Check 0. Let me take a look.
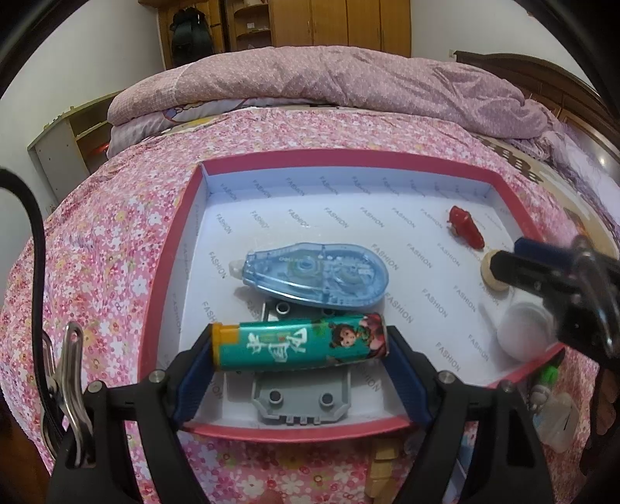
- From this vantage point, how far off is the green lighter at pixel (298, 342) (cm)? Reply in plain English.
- Close to 9.7cm.
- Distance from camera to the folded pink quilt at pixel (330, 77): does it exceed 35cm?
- Yes
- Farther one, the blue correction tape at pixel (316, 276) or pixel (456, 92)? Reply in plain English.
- Pixel (456, 92) is further.
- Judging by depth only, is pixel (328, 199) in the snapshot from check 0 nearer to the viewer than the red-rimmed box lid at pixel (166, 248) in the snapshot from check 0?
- No
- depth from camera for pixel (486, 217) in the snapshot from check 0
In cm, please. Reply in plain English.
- Its depth is about 17.3cm.
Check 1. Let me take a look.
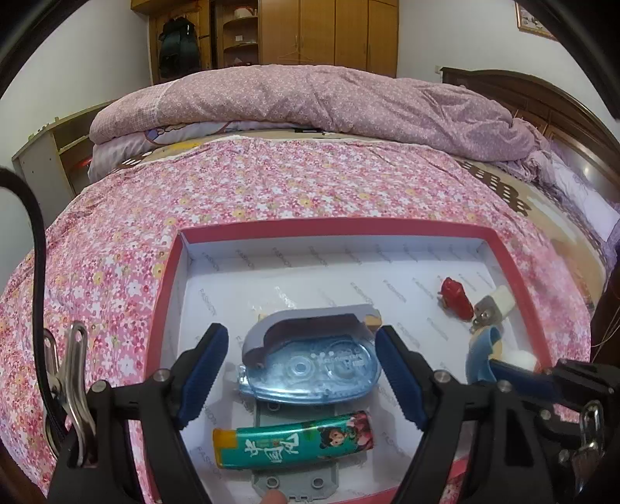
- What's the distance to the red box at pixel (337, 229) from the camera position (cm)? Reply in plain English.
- About 17.0cm from the camera.
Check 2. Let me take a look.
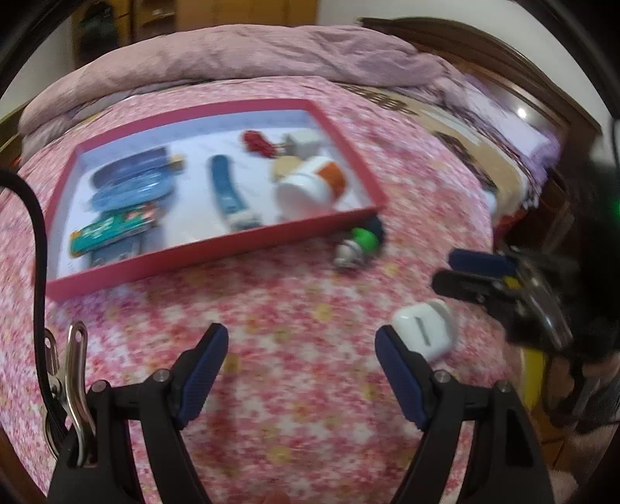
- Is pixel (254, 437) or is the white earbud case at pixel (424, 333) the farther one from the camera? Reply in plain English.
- That's the white earbud case at pixel (424, 333).
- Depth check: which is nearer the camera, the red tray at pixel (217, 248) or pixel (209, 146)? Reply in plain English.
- That's the red tray at pixel (217, 248).
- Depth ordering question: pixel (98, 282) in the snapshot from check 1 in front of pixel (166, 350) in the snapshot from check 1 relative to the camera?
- No
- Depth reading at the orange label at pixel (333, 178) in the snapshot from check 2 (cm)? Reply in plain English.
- 15.6cm or so.
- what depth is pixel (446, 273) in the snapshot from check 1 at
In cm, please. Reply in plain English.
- Close to 17.9cm.
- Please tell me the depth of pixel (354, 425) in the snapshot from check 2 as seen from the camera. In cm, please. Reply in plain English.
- It's about 11.6cm away.
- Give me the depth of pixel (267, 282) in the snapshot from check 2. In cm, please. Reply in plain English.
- About 15.5cm from the camera.
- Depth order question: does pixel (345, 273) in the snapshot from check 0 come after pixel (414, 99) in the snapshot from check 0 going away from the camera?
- No
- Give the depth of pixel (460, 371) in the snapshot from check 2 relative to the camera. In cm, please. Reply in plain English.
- About 14.1cm.
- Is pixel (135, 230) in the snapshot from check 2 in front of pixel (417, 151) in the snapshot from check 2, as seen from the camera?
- Yes
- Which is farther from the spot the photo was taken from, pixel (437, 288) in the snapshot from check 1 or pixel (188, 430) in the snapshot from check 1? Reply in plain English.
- Pixel (437, 288) in the snapshot from check 1, by depth.
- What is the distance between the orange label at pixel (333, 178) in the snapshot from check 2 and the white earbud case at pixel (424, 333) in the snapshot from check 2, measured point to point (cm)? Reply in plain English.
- That's roughly 12.3cm.
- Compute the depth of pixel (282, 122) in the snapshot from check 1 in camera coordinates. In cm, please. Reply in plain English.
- 55.3cm.
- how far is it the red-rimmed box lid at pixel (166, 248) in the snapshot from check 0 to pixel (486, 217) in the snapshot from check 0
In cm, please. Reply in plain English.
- Estimated: 26.3cm.
